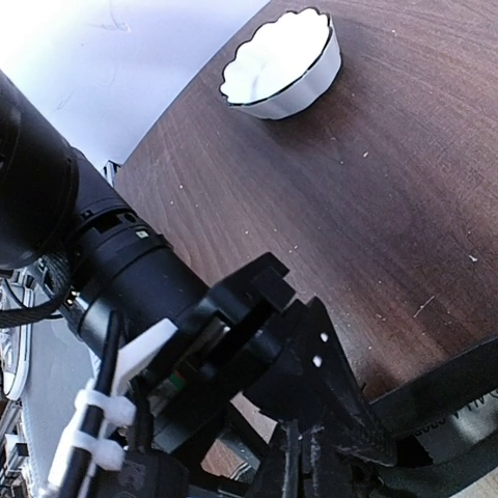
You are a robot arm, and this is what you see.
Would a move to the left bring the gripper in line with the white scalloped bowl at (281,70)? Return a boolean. True
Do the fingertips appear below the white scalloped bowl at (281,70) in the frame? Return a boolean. True.
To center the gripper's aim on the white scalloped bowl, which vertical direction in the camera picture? Up.
